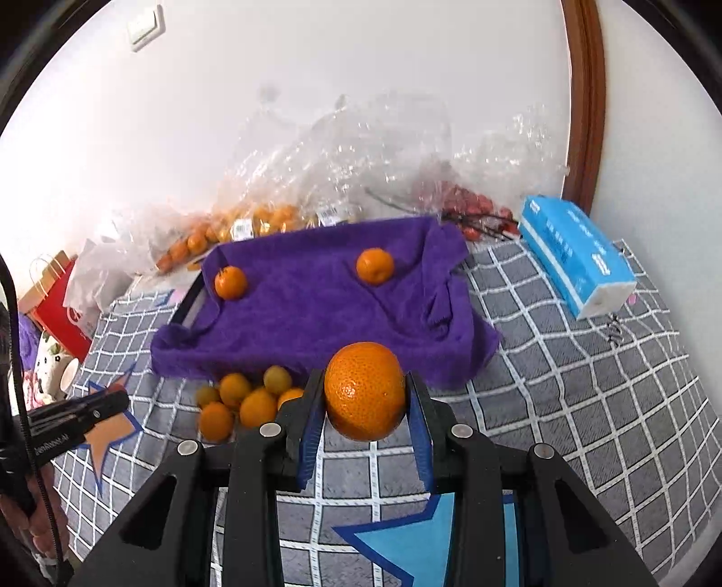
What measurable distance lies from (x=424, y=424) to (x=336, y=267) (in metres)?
0.280

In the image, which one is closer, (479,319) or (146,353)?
(479,319)

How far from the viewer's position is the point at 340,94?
14.05 inches

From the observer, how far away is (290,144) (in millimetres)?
375

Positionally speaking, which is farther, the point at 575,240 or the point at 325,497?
the point at 575,240

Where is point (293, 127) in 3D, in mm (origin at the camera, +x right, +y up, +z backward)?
(-111, 275, -349)

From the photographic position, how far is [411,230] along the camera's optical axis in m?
0.339

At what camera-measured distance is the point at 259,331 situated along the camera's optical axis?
0.288 metres

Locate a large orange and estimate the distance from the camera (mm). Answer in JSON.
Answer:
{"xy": [365, 390], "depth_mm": 95}

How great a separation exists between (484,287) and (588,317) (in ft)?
0.415

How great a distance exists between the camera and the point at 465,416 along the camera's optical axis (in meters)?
0.191

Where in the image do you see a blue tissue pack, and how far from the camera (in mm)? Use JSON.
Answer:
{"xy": [577, 262], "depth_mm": 216}

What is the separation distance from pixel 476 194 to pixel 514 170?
0.080m

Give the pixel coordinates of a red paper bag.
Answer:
(56, 298)

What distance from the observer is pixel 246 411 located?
0.203 m

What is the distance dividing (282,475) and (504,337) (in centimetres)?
23.8

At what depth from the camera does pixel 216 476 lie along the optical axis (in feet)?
0.195

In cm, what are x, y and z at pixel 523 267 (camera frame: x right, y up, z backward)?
(18.4, 4.7, -28.6)

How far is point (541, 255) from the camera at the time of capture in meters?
0.280

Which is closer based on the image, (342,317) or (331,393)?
(331,393)
